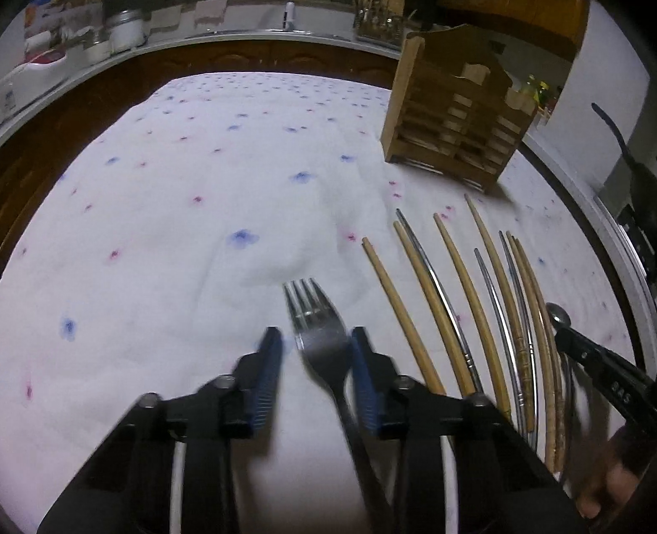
For this image, determine the depth of the wooden utensil holder at (x=451, y=118).
1) 202 mm 2) 302 mm
Answer: 1)
What's the z-distance of the steel fork at (x=313, y=324) from the camera?
1) 1288 mm 2) 267 mm 3) 122 mm 4) 587 mm
Answer: 3)
From the camera, how far is the flowered tablecloth at (x=179, y=228)?
1) 150 mm 2) 94 mm 3) 59 mm 4) 37 mm
Answer: 1)
